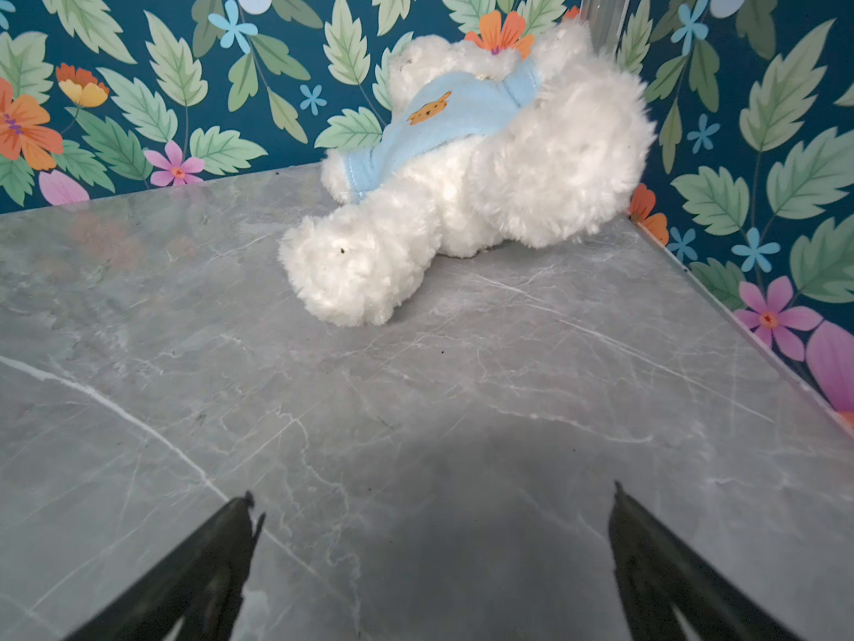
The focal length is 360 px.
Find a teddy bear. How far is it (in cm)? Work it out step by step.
Pixel: (512, 150)
Endpoints: (299, 223), (638, 78)
Size in pixels = √((638 - 299)² + (223 - 78)²) = 369 px
Real size ≈ 17.3 cm
Depth = focal length · real size / size in pixels = 360 · 17.3 / 369 = 16.9 cm
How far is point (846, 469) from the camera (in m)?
0.174
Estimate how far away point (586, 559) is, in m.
0.156
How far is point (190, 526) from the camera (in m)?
0.172
